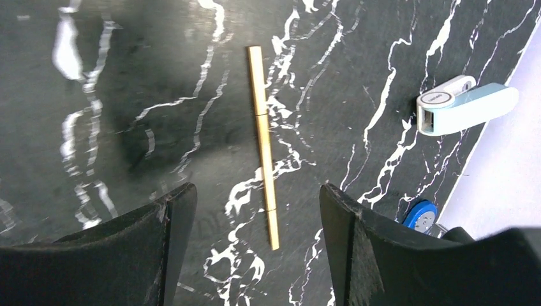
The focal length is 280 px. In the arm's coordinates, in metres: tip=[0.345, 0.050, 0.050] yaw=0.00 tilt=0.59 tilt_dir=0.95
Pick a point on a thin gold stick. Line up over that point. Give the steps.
Thin gold stick: pixel (254, 50)
Where the gripper would land: (236, 160)
Error right in the picture ≈ 0.013 m
Error up in the picture ≈ 0.068 m
Picture right, in the arm's axes = (cos(yaw), sin(yaw)) = (cos(0.00), sin(0.00)) = (1.000, 0.000)
Picture up, in the arm's axes = (-sin(yaw), cos(yaw)) = (0.000, 1.000)
Move = error right × picture right + error up × picture up = 0.013 × (1.000, 0.000) + 0.068 × (0.000, 1.000) = (0.013, 0.068) m
New position = tip + move = (0.345, 0.050) + (0.013, 0.068) = (0.358, 0.118) m
Distance to move = √(0.013² + 0.068²) = 0.069 m
Lined up before the move (within 0.02 m)? 0.069 ≥ 0.02, so no
